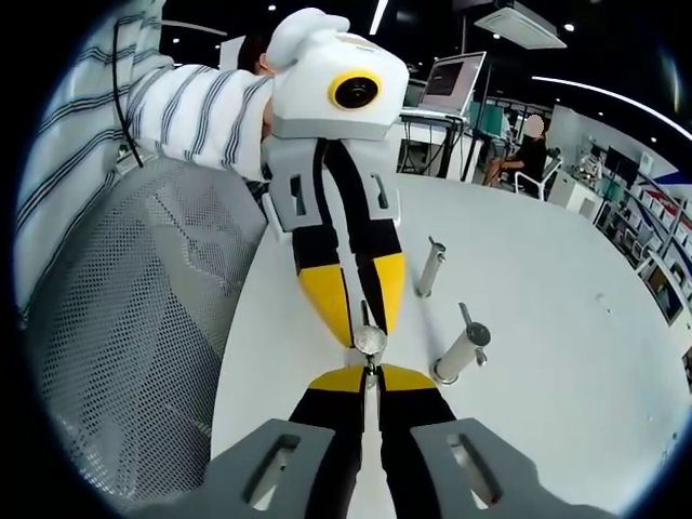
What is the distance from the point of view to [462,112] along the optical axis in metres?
0.486

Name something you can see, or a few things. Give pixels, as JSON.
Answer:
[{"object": "cotter pin", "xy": [370, 374]}]

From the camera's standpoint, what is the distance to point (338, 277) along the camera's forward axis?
0.379ft

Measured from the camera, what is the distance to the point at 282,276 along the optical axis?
24.4cm

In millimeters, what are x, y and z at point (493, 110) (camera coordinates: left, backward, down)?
(-1039, -1264, -1200)

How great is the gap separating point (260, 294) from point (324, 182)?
314mm

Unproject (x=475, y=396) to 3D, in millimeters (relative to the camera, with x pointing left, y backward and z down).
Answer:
(-97, -153, 112)

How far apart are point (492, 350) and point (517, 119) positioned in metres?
5.503

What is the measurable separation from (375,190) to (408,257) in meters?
0.161

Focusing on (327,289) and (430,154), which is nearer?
(327,289)

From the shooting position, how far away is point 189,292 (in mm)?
186

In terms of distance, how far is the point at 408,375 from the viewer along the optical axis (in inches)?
3.71

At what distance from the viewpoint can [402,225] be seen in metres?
0.346

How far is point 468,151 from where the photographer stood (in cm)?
165.2

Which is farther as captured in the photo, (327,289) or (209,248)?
(209,248)

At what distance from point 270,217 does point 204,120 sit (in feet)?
0.485

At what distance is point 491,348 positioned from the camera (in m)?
0.189

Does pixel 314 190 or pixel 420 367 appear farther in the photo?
pixel 420 367
